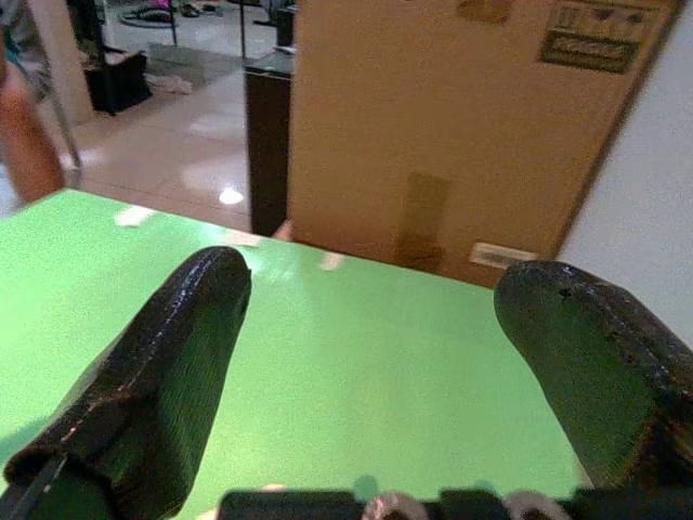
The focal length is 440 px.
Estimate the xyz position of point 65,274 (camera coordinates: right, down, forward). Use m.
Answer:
(-0.282, 0.021, 0.442)

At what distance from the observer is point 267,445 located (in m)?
0.313

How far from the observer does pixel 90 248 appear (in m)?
0.481

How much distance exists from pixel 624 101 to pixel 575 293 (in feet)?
1.347

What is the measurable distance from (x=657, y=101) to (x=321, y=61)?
0.302 metres

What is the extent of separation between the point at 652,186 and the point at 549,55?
14.7 centimetres

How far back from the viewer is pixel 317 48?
1.440 ft

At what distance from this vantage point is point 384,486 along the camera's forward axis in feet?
0.980

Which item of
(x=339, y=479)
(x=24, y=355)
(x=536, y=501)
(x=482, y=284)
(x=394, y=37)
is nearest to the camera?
(x=536, y=501)

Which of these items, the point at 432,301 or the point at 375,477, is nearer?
the point at 375,477

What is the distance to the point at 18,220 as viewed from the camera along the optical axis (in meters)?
0.510

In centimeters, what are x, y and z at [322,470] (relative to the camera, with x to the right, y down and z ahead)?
(-1.6, 14.9, 30.3)

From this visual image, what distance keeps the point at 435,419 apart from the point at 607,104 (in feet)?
1.054

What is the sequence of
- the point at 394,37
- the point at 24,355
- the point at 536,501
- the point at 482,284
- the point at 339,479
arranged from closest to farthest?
the point at 536,501 → the point at 339,479 → the point at 24,355 → the point at 394,37 → the point at 482,284

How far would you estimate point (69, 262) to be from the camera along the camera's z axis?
1.500ft

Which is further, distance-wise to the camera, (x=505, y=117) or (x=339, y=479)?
(x=505, y=117)

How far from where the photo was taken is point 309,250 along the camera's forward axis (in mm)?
519

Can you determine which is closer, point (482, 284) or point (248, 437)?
point (248, 437)

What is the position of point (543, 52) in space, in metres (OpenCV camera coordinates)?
(0.176, -0.180, 0.392)

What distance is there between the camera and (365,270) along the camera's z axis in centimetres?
49.8

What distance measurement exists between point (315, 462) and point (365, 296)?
19.0cm

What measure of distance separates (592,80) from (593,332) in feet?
1.334

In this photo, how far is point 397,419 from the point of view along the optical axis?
0.343m
